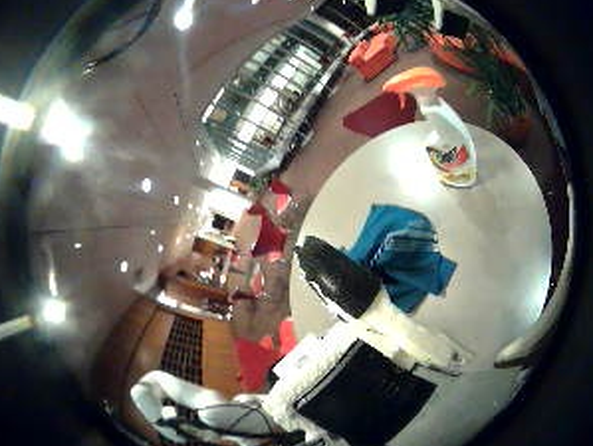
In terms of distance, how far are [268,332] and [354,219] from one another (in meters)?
2.46

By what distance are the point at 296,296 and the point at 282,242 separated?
3.717ft

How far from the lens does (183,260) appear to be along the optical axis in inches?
210.33

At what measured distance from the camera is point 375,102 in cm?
62.4

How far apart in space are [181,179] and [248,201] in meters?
2.51

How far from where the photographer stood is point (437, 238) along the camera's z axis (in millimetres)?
256

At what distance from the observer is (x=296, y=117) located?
4.07m

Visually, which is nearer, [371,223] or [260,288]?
[371,223]

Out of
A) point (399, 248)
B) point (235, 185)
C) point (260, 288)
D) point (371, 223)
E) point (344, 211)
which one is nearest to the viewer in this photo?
point (399, 248)

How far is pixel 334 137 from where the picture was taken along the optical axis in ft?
8.87

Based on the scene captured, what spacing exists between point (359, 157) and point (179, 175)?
4592 millimetres

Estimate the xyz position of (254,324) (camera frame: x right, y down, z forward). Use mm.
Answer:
(-836, 2004, 2598)

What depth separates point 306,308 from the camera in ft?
1.78

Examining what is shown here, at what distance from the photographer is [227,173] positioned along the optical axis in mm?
4982

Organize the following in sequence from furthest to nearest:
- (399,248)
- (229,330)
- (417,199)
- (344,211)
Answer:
(229,330) → (344,211) → (417,199) → (399,248)

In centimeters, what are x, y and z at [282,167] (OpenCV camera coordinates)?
(-48.3, -190.5, 499.8)

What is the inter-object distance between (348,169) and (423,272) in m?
0.55

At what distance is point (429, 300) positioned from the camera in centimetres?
22.5

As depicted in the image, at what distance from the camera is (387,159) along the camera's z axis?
46.4 cm

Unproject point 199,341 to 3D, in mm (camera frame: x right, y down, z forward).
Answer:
(-2337, 2830, 2581)

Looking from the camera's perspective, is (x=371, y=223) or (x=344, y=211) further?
(x=344, y=211)

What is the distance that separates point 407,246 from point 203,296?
6.03 m

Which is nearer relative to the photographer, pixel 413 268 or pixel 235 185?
pixel 413 268
